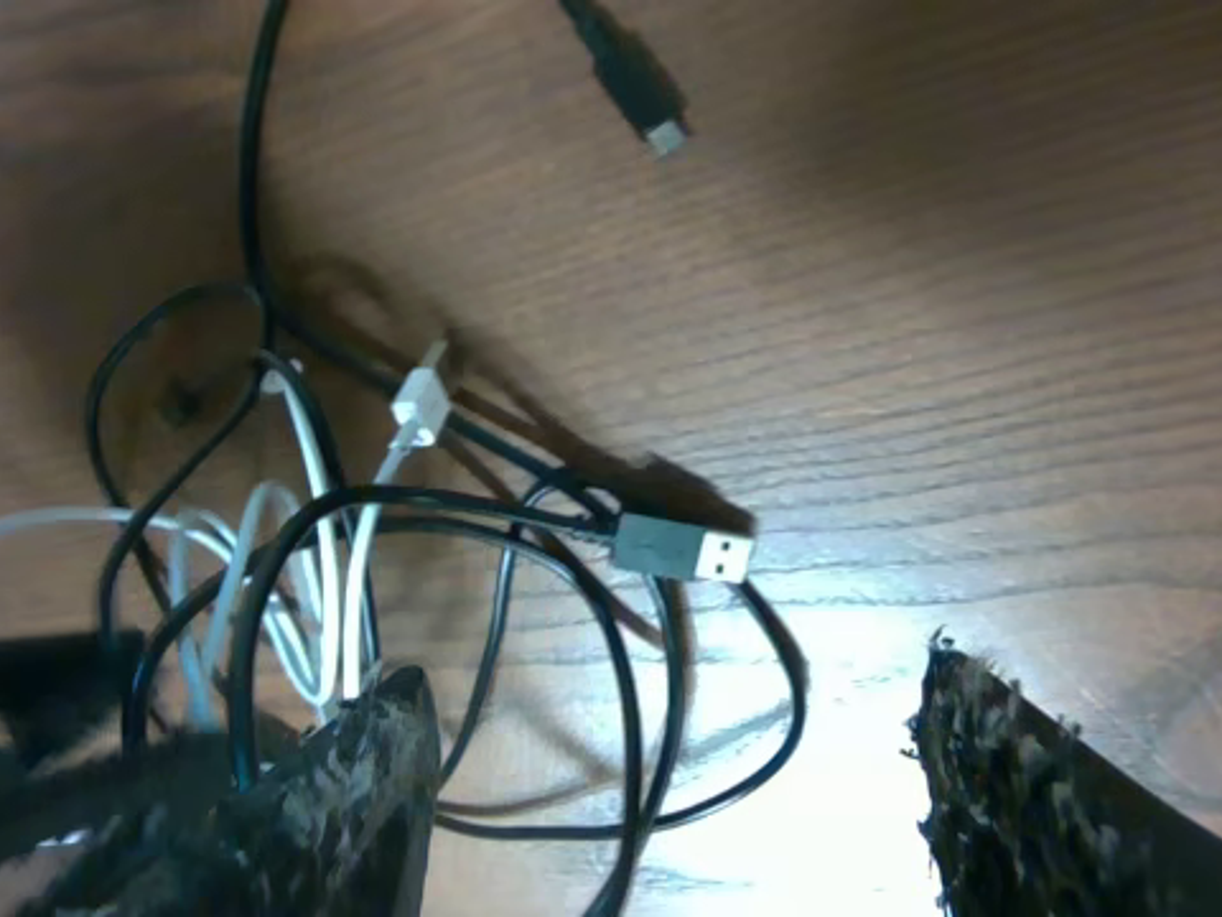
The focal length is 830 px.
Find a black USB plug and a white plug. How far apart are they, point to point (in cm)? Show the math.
Black USB plug: at (686, 546), depth: about 20.4 cm
White plug: at (418, 403), depth: about 20.2 cm
Difference in the image plane: about 7.4 cm
Depth difference = 20.4 - 20.2 = 0.2 cm
Total distance = sqrt(difference in the image plane^2 + depth difference^2) = sqrt(7.4^2 + 0.2^2) = 7.4 cm
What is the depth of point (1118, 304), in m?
0.177
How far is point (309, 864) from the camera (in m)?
0.061
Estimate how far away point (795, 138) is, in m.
0.186
